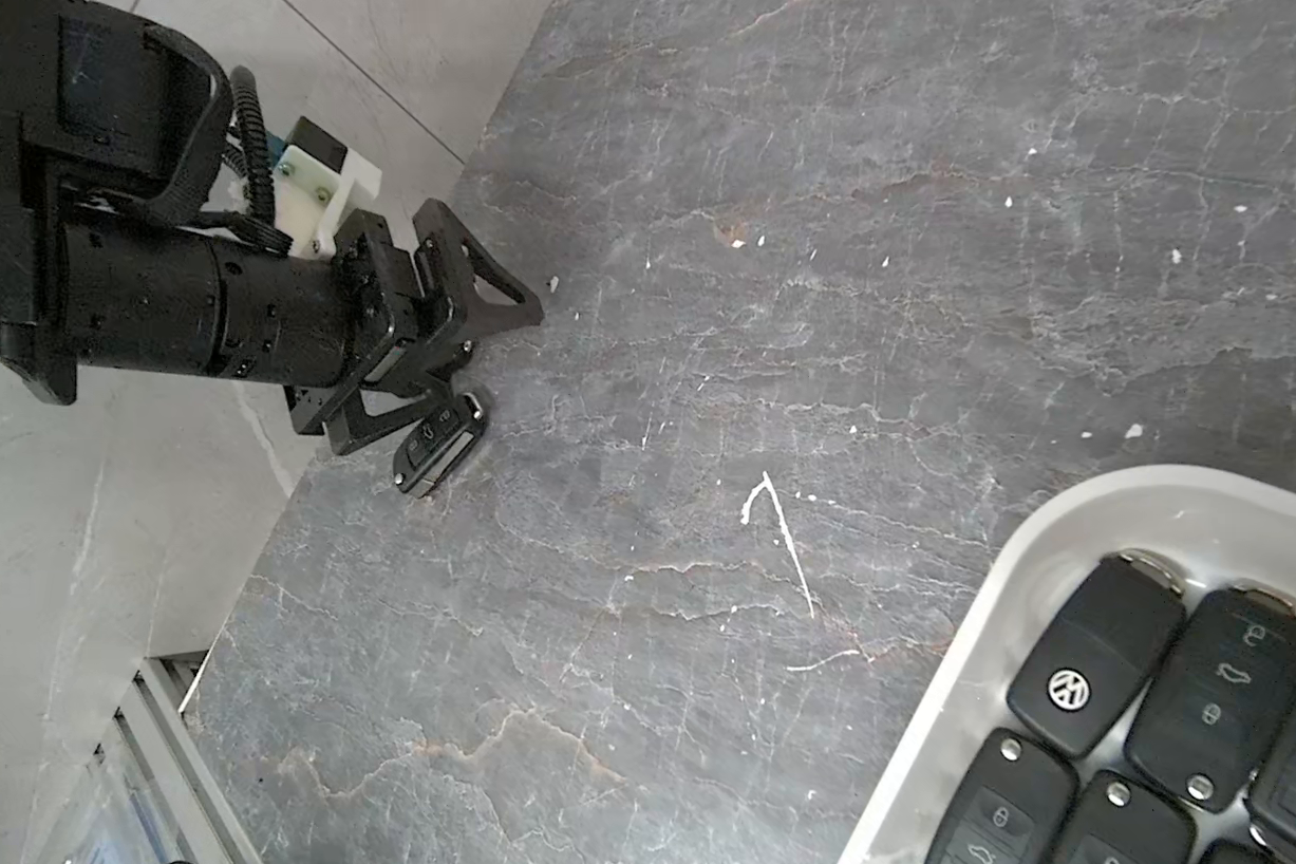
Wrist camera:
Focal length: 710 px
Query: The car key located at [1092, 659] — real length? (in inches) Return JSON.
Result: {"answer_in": 2.7}
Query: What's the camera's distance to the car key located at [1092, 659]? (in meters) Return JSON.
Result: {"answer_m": 0.241}
